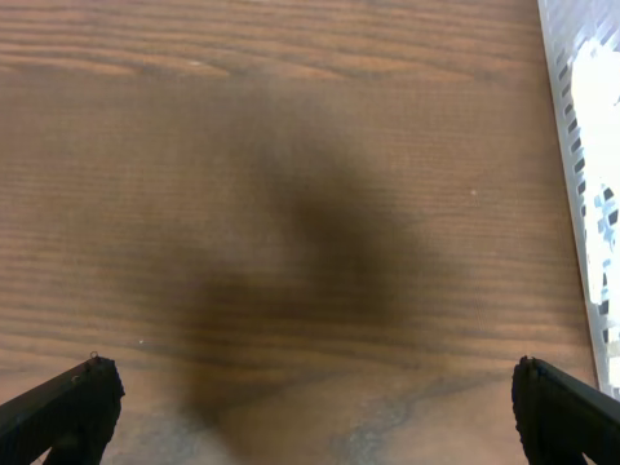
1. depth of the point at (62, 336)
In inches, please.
Approx. 8.2 in
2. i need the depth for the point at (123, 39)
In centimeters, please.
Approx. 27.9 cm
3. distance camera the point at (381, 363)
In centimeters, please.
Approx. 20.8 cm
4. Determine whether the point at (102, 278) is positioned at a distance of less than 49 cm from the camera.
Yes
